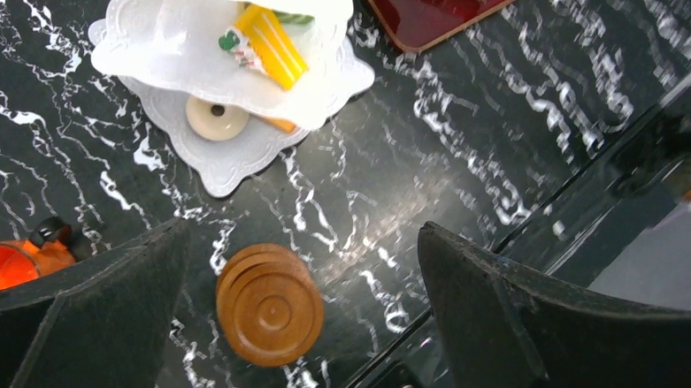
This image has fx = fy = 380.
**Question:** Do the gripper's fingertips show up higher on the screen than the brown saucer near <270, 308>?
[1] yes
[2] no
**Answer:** [1] yes

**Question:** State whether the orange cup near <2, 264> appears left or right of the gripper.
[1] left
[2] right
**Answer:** [1] left

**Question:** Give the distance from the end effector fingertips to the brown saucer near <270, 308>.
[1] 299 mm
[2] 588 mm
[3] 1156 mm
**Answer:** [1] 299 mm

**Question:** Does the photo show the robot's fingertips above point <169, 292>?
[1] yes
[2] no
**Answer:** [1] yes

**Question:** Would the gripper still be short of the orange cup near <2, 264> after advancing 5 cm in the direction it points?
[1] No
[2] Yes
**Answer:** [2] Yes

